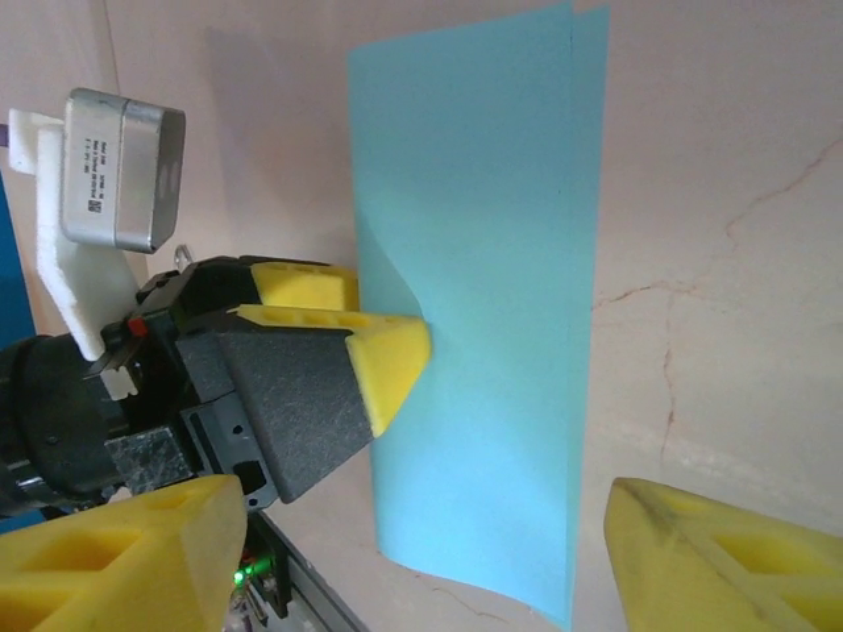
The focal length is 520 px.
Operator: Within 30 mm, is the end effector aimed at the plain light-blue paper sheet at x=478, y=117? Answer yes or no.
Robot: No
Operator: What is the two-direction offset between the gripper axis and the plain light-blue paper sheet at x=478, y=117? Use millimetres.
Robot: Right 17 mm / up 54 mm
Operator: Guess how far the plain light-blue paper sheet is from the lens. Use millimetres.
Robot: About 171 mm
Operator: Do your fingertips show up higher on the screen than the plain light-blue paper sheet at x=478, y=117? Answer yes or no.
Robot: No
